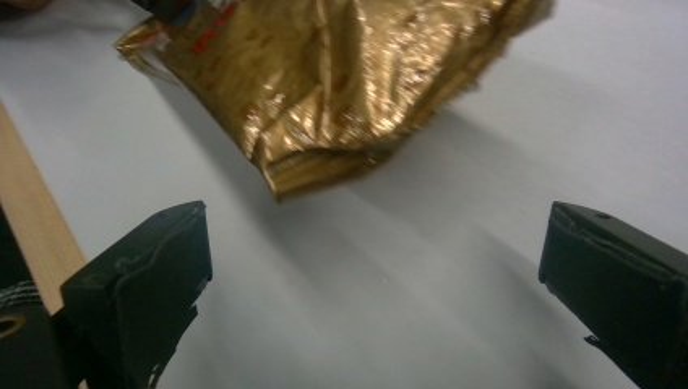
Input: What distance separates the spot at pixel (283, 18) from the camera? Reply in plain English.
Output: From the lens, the spot at pixel (283, 18) is about 10.6 cm away.
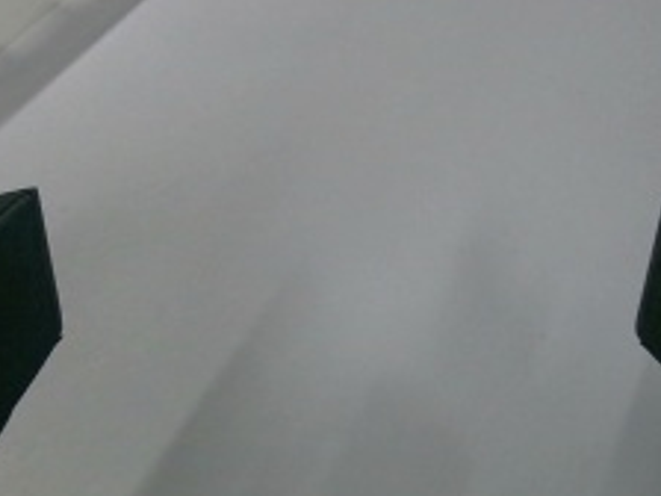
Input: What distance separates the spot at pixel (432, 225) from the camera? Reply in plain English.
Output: From the lens, the spot at pixel (432, 225) is about 15.5 cm away.
